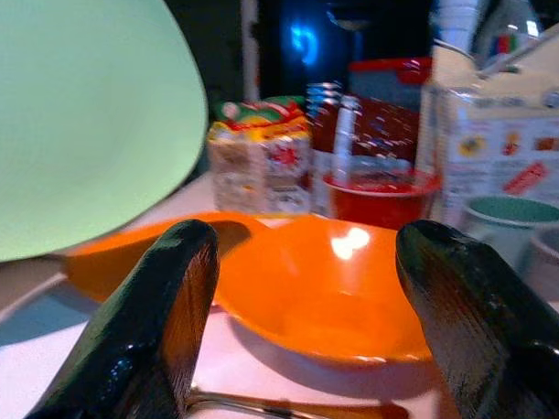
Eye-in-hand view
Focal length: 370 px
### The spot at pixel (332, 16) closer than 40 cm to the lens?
no

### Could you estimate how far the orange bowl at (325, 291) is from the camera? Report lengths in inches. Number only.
12.9

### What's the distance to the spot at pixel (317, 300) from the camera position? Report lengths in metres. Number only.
0.319

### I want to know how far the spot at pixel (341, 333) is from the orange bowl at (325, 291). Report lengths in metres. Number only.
0.050

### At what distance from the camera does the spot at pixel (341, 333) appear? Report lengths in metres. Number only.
0.283

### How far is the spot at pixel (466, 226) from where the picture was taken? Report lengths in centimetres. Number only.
33.3

